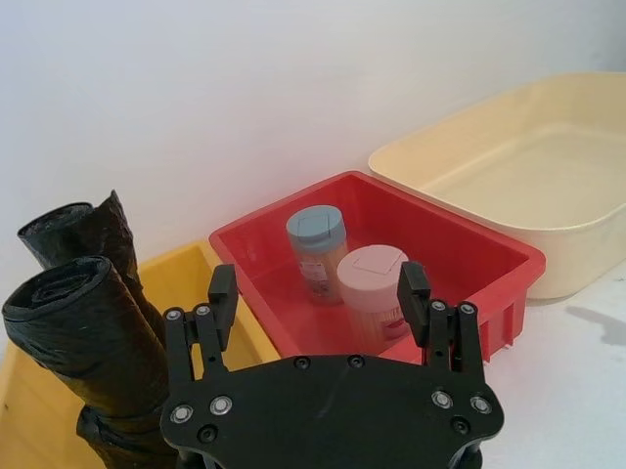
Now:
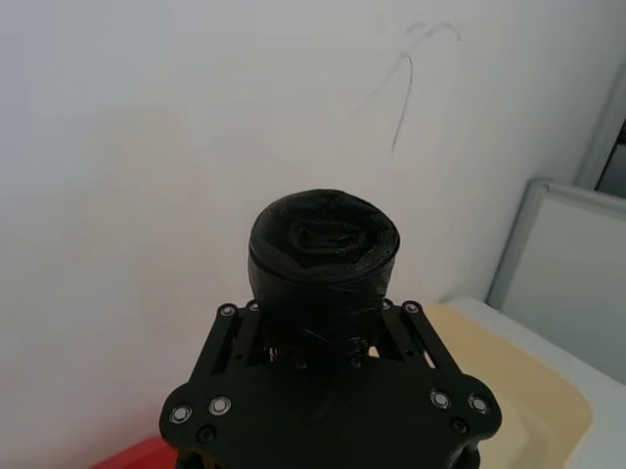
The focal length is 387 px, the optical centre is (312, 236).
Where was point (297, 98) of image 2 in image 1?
out of view
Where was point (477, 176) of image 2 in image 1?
out of view
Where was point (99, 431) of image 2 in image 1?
[230, 204]
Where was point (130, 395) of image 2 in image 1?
[245, 171]
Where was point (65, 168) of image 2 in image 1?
out of view
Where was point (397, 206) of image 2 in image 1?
out of view
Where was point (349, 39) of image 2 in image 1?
out of view
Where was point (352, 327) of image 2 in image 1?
on the gripper
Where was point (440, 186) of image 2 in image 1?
out of view
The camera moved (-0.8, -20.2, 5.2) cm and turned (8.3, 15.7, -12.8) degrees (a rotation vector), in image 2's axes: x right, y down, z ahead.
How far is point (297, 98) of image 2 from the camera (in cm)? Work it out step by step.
Same point in image 1: out of view, so can't triangulate
Depth by eye ≈ 36.7 cm
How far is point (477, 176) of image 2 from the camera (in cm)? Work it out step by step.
Same point in image 1: out of view, so can't triangulate
Depth by eye ≈ 62.5 cm
